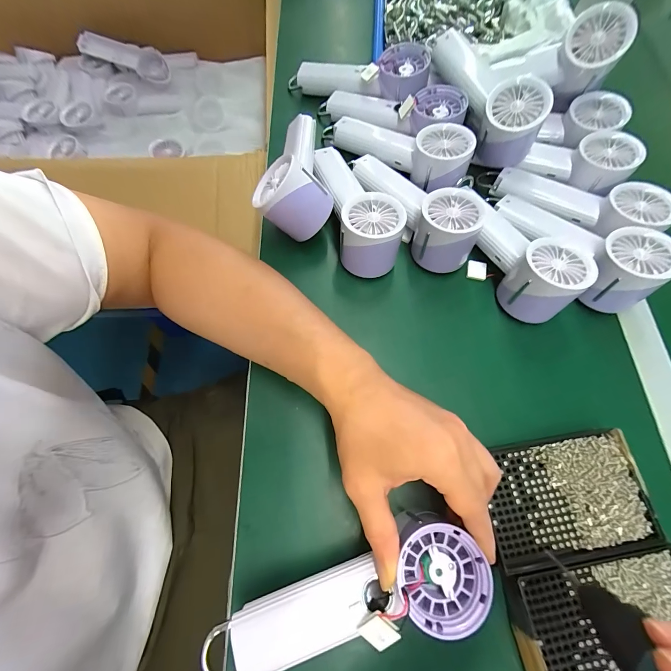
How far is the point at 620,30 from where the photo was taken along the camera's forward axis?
12.87 inches

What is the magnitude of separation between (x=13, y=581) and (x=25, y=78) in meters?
0.857

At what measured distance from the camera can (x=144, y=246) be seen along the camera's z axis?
0.938ft

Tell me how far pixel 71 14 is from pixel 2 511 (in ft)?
2.983

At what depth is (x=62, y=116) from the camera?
0.570 metres

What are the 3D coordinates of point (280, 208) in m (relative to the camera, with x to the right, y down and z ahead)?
(-0.053, -0.123, 0.301)

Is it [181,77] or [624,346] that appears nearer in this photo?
[624,346]

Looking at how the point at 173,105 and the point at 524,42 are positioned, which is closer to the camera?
the point at 524,42

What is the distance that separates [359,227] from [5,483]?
0.332 meters

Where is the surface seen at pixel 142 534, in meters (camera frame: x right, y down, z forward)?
(-0.197, 0.203, 0.316)

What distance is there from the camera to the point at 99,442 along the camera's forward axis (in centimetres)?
27.2

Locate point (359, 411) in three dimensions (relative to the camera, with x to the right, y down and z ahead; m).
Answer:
(0.017, 0.054, 0.219)

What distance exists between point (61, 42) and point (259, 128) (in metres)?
0.494

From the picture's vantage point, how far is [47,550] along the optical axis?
0.804ft

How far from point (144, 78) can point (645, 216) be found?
886mm

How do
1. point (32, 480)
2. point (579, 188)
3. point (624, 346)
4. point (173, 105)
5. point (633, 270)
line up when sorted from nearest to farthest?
point (32, 480) < point (633, 270) < point (624, 346) < point (579, 188) < point (173, 105)

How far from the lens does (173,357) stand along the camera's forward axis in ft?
3.624

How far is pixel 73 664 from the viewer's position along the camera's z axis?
0.240 m

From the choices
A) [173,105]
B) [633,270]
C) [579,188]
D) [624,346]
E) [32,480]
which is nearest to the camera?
[32,480]

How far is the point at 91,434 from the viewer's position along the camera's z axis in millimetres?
264

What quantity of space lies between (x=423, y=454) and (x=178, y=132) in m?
0.730

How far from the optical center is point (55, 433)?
24.3 cm

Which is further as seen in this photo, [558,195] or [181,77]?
[181,77]
